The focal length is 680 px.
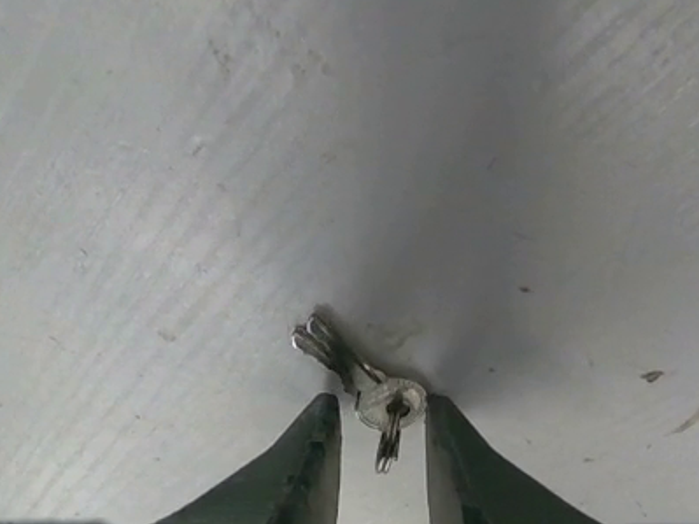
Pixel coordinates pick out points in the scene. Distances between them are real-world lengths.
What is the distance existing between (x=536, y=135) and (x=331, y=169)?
0.034 m

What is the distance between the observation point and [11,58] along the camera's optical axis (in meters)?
0.113

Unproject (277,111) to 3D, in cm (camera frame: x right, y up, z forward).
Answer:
(-1.1, 2.4, 11.2)

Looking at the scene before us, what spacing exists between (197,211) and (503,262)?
5.6 centimetres

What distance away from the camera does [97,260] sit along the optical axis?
0.135 metres

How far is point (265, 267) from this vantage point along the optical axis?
13.1 centimetres

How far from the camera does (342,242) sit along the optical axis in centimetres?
12.5

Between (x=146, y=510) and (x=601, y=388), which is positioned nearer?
(x=601, y=388)

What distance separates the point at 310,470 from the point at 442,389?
55 millimetres

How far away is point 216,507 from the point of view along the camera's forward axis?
0.273 ft

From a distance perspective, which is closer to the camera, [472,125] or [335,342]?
[472,125]

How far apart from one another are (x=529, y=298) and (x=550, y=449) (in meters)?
0.046

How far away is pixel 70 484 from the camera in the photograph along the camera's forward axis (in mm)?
186

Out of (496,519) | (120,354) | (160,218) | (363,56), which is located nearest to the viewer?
(496,519)

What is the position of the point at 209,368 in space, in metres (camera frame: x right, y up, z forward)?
(-0.031, -0.024, 0.150)

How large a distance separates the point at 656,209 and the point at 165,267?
0.295 feet

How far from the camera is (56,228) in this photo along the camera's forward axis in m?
0.132

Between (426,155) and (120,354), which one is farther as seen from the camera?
(120,354)

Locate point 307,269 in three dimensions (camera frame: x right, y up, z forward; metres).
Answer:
(-0.008, -0.002, 0.130)

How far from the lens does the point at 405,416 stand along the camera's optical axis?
0.147m

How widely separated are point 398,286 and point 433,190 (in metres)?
0.022

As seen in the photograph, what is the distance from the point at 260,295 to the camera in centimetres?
13.5

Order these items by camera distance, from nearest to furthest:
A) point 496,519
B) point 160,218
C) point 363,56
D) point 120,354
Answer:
point 496,519 < point 363,56 < point 160,218 < point 120,354
